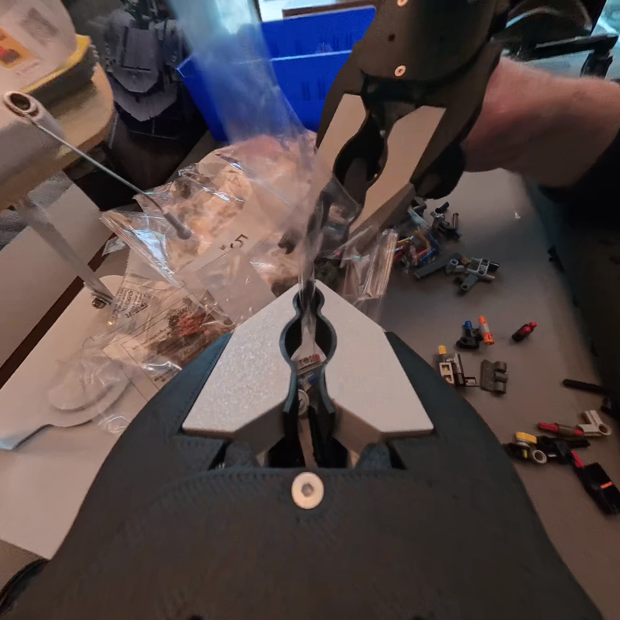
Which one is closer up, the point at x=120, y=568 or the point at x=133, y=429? the point at x=120, y=568
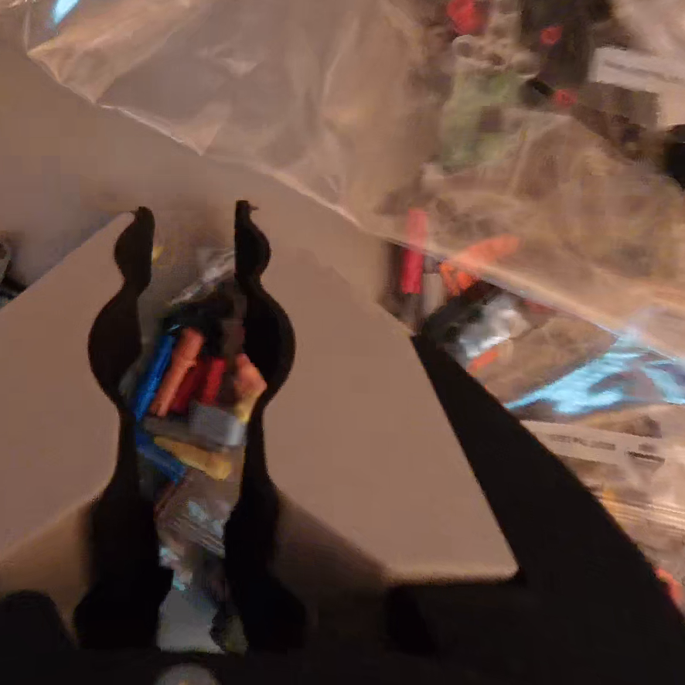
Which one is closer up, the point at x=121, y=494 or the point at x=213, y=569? the point at x=121, y=494
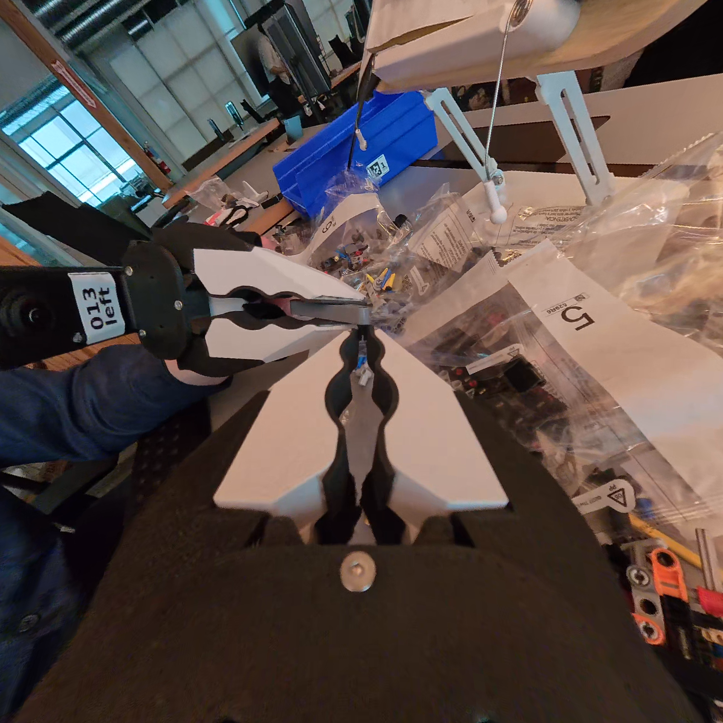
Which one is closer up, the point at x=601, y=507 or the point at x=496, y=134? the point at x=601, y=507
